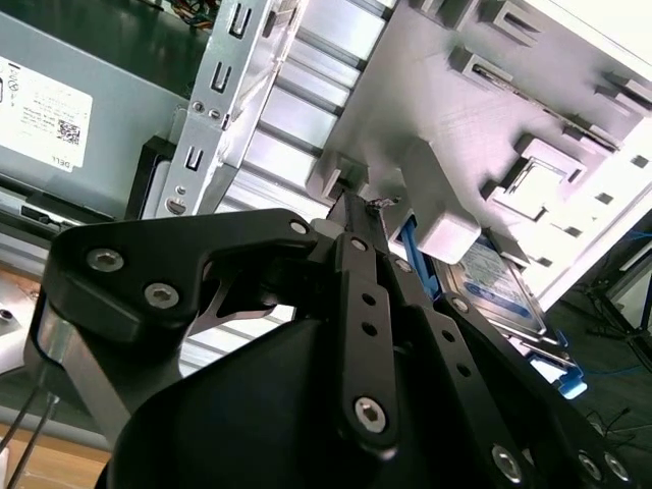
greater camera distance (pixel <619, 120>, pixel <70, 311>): pixel <619, 120>
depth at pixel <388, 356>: 7.9 centimetres
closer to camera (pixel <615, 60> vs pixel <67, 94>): pixel <67, 94>
